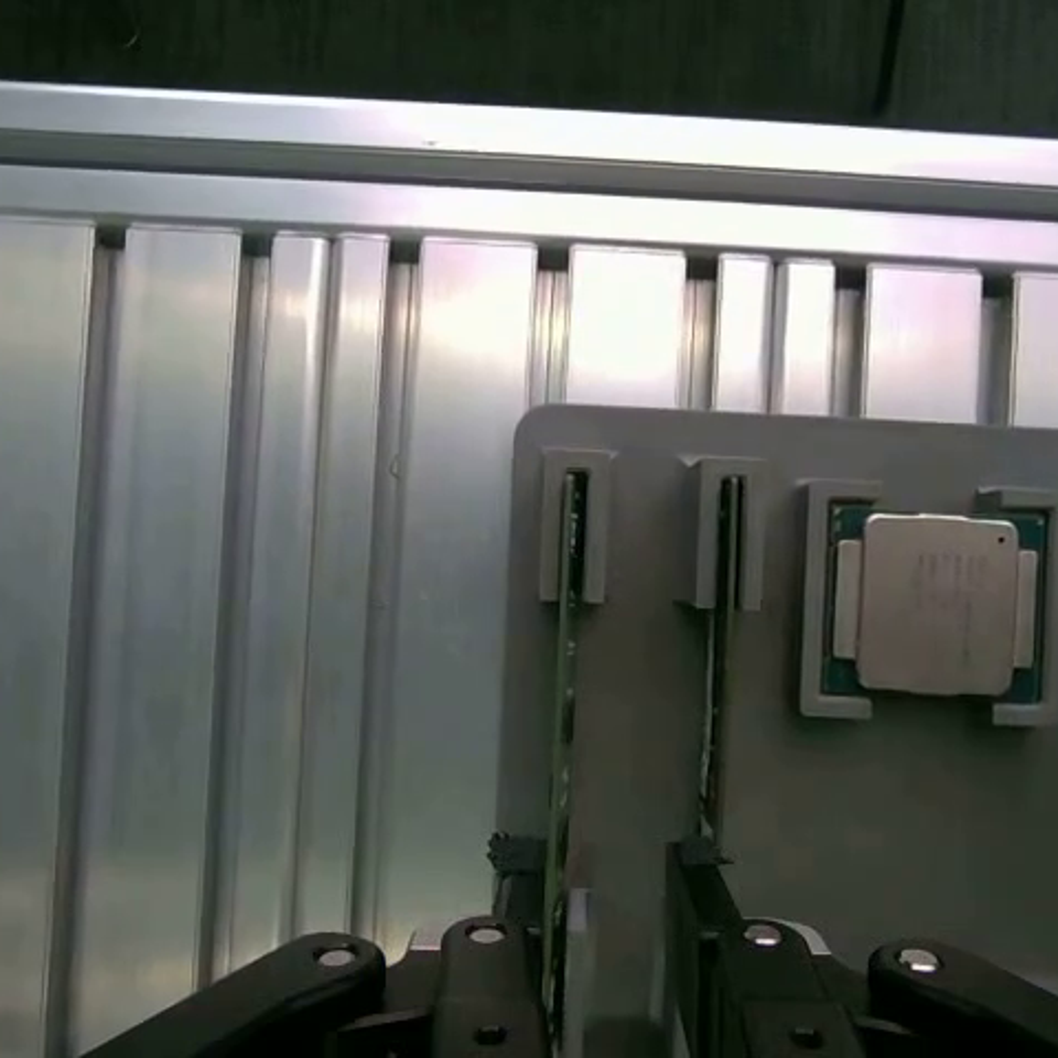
the square metal-capped processor real width	1.5 inches
camera depth of the square metal-capped processor	8.2 inches
